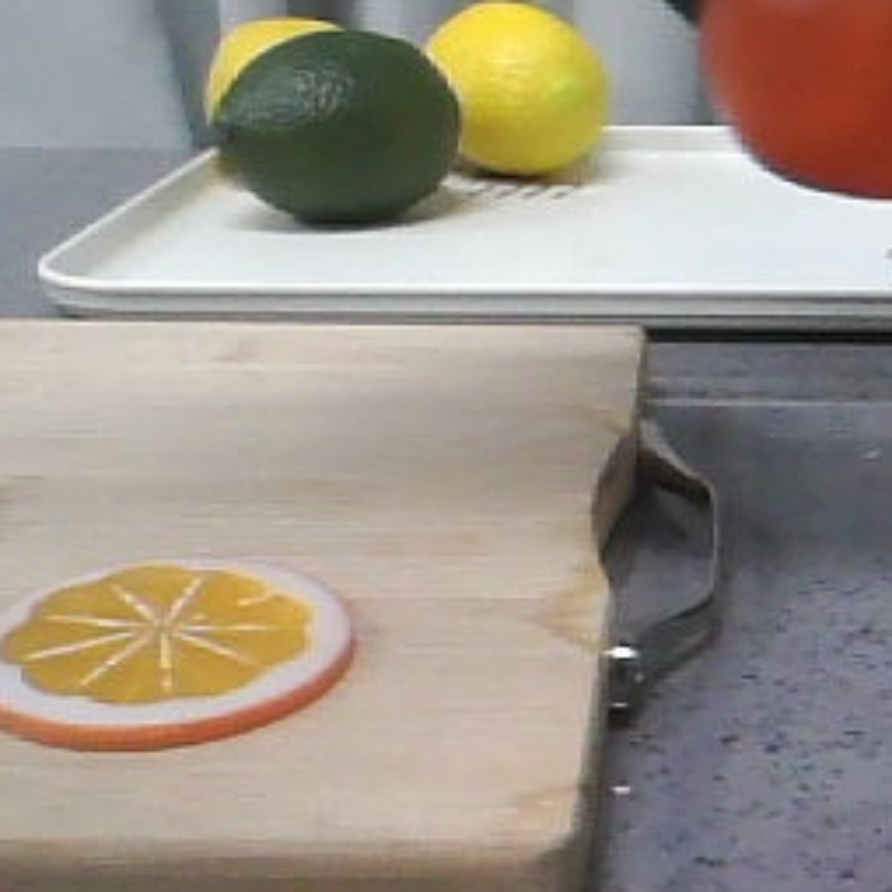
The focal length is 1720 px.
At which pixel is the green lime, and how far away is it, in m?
(316, 127), 0.565 m
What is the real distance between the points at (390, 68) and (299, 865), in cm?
42.6
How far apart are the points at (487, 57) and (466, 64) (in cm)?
0.9
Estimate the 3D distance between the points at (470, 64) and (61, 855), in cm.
48.6
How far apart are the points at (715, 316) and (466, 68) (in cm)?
22.6
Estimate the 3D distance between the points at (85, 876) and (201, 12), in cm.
67.7
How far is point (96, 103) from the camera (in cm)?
74.6
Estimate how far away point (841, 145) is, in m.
0.306
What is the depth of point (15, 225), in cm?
76.7
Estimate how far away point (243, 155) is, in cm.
57.1
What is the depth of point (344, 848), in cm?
21.8
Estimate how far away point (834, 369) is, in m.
0.483
